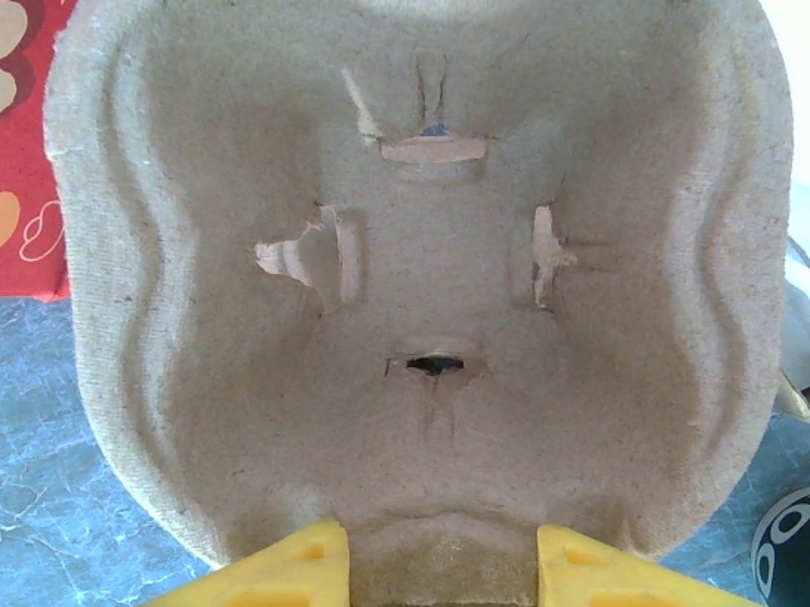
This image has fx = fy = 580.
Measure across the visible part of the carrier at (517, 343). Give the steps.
Actual size ≈ 10.2 cm
Endpoints: (76, 343), (779, 343)
Size in the image = 779 - 76 = 703 px
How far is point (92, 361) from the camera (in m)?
0.08
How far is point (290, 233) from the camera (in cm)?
11.7
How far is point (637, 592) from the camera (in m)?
0.07
